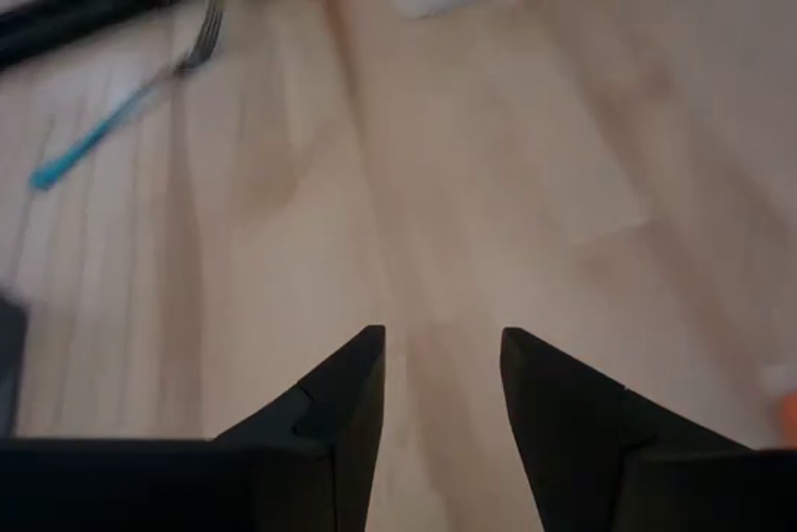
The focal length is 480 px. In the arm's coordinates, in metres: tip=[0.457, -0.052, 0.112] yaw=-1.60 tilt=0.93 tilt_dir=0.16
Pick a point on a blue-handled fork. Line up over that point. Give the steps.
Blue-handled fork: at (53, 170)
Where the gripper would land: (501, 451)
Offset right in the image ~ -0.317 m
Offset up in the image ~ 0.217 m
Image right, in the arm's axes = (cos(yaw), sin(yaw)) = (cos(-1.60), sin(-1.60)) = (-0.029, -1.000)
Image up, in the arm's axes = (-sin(yaw), cos(yaw)) = (1.000, -0.029)
Move = offset right * image right + offset up * image up = -0.317 * (-0.029, -1.000) + 0.217 * (1.000, -0.029) = (0.226, 0.311) m
Target = tip + move = (0.457, -0.052) + (0.226, 0.311) = (0.683, 0.259) m
Length of the move = sqrt(0.226**2 + 0.311**2) = 0.384 m
Lined up to begin with (within 0.02 m)? 0.384 >= 0.02, so no
